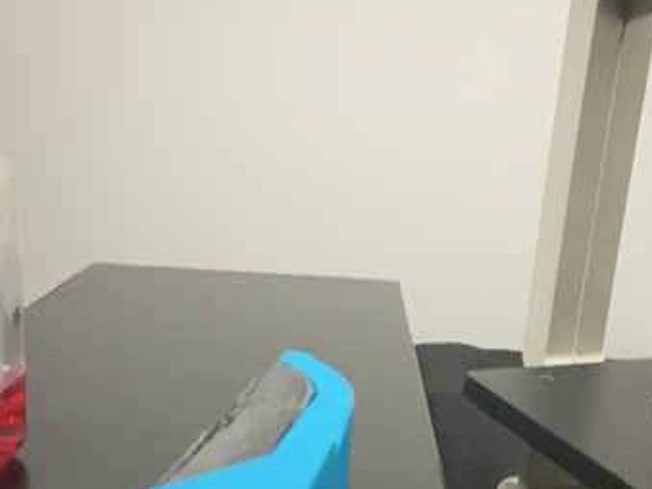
what is distance of the surface at x=16, y=266 to the camera
Measure in mm.
322 millimeters.
Tell me the distance between the camera and the surface at x=495, y=31. Measure in mm.
1049 millimeters.
Can you tell how far the surface at x=560, y=308 is from the camera? Measure in mm.
447 millimeters.
How far is the surface at x=587, y=64 located from the surface at x=160, y=60? Measure in mm.
766 millimeters.
